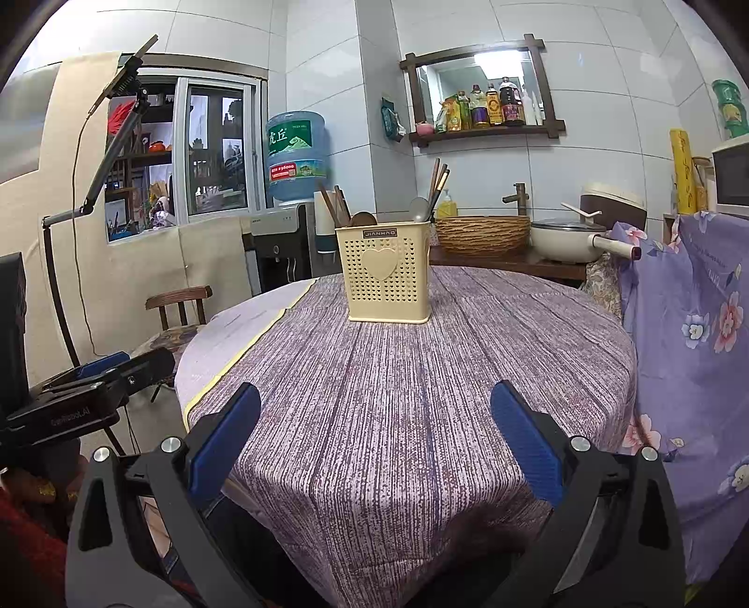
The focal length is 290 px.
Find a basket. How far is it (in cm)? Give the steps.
Position in the image: (383, 258)
Edges: (343, 273), (428, 272)
Apparent span = sqrt((428 - 343)**2 + (273 - 272)**2) = 85 px
True span ~ 13.3 cm
Distance = focal length * true span / apparent span = 290 * 13.3 / 85 = 45.4 cm
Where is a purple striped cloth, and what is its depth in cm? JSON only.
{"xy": [375, 463], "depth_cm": 18.7}
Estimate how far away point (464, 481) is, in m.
0.159
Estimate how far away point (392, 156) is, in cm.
119.3
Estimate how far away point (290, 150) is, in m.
0.986
